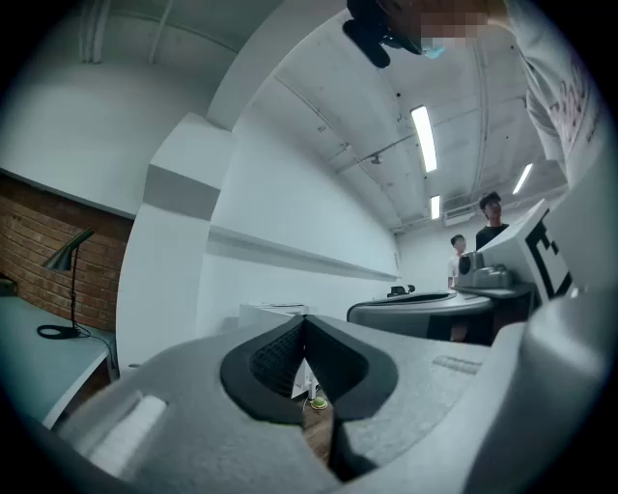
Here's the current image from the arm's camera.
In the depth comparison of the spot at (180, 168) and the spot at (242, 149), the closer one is the spot at (180, 168).
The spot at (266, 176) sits one thousand two hundred twenty-six millimetres from the camera.
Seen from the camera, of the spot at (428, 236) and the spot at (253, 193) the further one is the spot at (428, 236).
